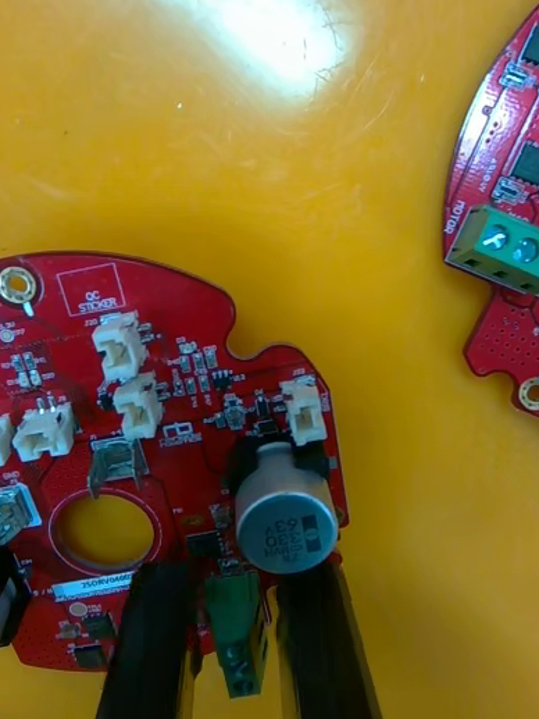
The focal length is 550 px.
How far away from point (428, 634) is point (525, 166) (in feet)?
0.319

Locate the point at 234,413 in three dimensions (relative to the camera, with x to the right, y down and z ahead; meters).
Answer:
(-0.006, 0.009, 0.095)

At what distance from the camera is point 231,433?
97 mm

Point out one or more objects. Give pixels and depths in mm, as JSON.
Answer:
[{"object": "round red circuit board", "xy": [129, 390], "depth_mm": 86}]

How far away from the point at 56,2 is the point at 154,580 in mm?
101

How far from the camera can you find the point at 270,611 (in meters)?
0.116

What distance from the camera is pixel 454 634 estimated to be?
123mm

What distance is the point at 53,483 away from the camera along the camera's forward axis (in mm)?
99

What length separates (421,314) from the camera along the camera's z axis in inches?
4.08

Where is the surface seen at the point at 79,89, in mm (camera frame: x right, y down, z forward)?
(-33, -47, 90)

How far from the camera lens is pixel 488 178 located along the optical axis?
95 millimetres

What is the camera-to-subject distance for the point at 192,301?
87mm

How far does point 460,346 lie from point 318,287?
0.030 m

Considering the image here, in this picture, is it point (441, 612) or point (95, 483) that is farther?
point (441, 612)

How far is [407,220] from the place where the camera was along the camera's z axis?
9.9 centimetres

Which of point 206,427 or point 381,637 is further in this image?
point 381,637

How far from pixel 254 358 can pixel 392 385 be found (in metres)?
0.031
